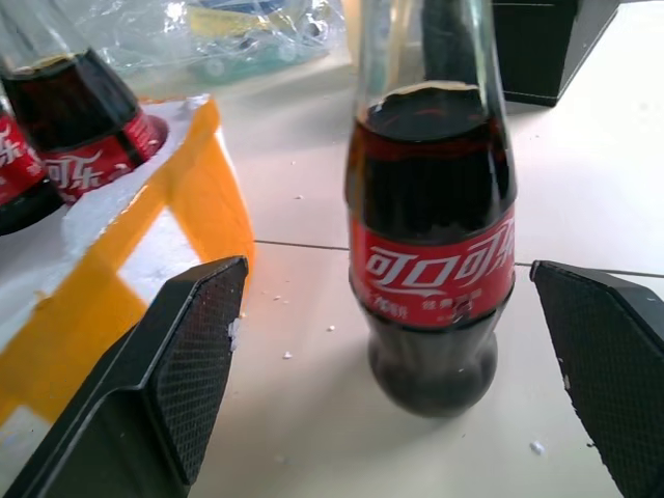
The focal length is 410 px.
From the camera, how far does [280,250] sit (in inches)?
9.89

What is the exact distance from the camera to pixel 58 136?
6.13 inches

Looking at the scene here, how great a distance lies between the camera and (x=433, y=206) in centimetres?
9.7

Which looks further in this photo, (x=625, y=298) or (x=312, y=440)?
(x=312, y=440)

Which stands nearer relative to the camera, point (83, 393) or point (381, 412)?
point (83, 393)

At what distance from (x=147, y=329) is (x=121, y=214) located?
9.8 centimetres

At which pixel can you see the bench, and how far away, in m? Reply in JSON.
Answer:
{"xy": [312, 437], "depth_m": 0.172}

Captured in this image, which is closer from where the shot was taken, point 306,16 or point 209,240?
point 209,240

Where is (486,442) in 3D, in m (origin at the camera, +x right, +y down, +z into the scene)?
(0.061, 0.075, 0.157)

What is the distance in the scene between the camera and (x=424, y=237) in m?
0.100

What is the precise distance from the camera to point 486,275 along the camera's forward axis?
0.109 metres

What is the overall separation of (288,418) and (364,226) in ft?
0.365

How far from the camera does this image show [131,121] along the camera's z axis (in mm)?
171

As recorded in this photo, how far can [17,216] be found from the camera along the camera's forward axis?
0.186 meters

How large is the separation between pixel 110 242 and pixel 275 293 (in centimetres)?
10.2

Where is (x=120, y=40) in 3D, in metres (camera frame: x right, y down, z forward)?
(-0.230, -0.230, 0.449)

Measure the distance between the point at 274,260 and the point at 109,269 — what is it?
0.375ft

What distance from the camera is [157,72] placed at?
1.405 ft
